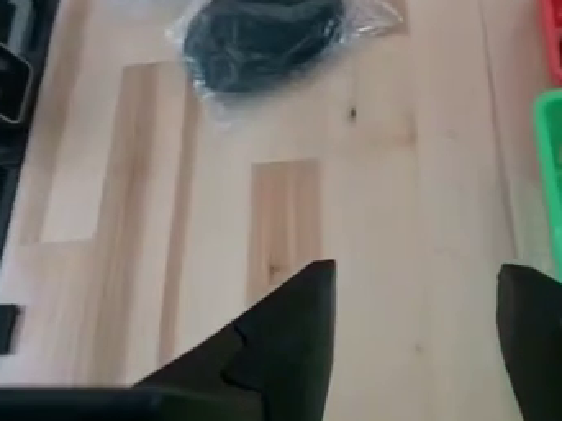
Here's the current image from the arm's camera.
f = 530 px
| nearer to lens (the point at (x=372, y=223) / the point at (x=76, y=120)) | the point at (x=372, y=223) |
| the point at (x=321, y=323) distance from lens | 3.5 in |
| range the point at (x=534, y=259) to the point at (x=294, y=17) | 7.6 in |
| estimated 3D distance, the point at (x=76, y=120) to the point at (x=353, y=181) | 6.9 in |
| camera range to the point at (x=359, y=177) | 10.9 in |
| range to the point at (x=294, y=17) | 12.3 in |
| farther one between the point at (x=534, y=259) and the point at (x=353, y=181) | the point at (x=353, y=181) |
